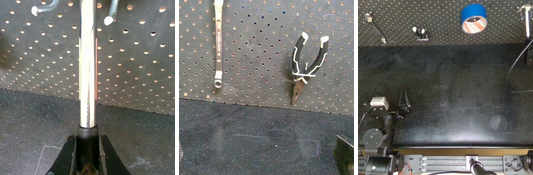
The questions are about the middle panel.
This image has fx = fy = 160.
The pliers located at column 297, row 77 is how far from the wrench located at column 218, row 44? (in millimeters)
I get 172 millimeters.
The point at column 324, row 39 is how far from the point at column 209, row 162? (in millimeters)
I get 273 millimeters.
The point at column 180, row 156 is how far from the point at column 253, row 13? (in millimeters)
I get 269 millimeters.
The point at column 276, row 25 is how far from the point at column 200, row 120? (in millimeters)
I get 240 millimeters.
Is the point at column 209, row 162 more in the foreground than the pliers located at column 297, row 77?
yes
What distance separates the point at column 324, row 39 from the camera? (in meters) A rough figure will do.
Around 0.27 meters.
